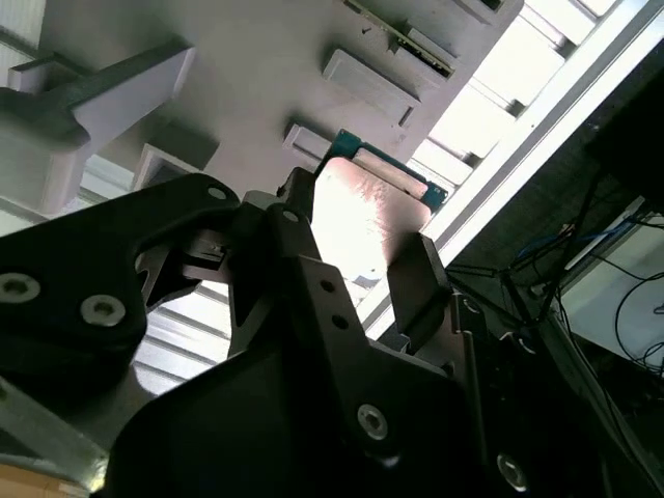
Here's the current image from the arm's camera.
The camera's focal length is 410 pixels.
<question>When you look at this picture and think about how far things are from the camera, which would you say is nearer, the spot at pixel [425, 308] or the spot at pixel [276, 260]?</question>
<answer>I'd say the spot at pixel [276, 260].</answer>
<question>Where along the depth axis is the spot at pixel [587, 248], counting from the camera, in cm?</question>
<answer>I'd estimate 102.7 cm.</answer>
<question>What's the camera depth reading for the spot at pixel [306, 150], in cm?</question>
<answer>Estimated at 24.8 cm.</answer>
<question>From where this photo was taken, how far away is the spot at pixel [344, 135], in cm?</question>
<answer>Its depth is about 13.9 cm.</answer>
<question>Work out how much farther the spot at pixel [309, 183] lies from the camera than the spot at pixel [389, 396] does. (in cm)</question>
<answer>Roughly 6.9 cm farther from the camera.</answer>
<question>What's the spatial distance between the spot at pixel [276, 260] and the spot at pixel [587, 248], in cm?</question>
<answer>I get 114.2 cm.</answer>
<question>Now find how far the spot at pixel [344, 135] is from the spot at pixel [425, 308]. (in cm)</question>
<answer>6.3 cm</answer>
